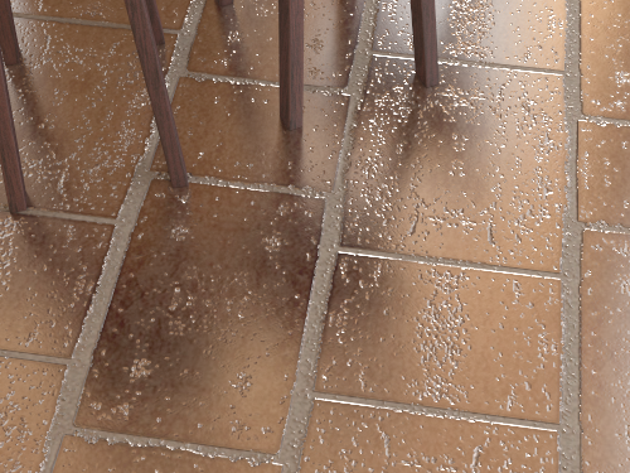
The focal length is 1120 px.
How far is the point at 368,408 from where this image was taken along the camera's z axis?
1.85m

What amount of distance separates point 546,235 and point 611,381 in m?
0.31

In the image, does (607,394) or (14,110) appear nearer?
(607,394)

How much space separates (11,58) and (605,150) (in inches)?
48.1

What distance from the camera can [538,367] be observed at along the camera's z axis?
74.6 inches

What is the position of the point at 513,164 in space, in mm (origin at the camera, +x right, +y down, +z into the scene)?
(385, -140, 2162)

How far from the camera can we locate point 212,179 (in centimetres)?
214

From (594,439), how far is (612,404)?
8cm

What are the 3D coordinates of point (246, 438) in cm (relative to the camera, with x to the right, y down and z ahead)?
(-11, 32, 182)

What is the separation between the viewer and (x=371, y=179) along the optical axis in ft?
7.02

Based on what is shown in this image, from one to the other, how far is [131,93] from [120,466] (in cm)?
82

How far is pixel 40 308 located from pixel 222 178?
0.42 meters

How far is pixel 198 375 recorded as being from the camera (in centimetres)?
189

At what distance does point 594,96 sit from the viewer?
2271mm

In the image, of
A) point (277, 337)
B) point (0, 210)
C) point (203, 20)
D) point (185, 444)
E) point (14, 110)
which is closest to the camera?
point (185, 444)

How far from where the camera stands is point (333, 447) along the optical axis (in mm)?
1809

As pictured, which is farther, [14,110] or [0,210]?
[14,110]

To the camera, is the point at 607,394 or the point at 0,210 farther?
the point at 0,210

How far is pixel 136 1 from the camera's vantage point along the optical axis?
182 cm

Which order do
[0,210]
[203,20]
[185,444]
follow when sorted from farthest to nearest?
[203,20], [0,210], [185,444]

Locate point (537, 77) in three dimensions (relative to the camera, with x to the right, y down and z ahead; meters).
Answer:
(0.46, -0.33, 2.30)

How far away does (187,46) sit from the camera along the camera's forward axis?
236 centimetres

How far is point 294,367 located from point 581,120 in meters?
0.80
